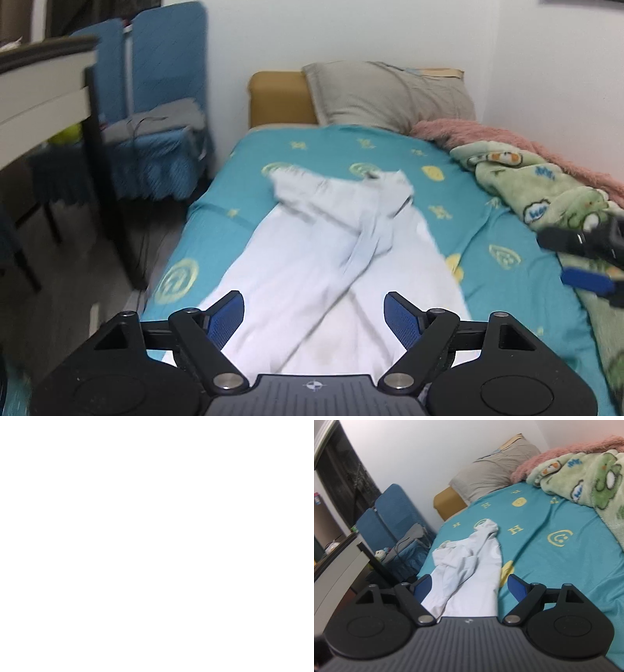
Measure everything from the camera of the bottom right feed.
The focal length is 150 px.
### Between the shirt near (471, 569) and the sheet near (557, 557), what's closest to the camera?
the sheet

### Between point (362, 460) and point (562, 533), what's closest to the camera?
point (562, 533)

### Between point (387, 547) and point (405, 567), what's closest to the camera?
point (405, 567)

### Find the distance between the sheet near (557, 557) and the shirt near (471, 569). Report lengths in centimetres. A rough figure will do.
around 22 centimeters

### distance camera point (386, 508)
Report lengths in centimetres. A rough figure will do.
around 124 centimeters

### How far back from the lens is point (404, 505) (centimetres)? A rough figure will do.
around 124 centimeters

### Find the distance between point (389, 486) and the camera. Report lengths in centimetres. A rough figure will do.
around 116 centimeters

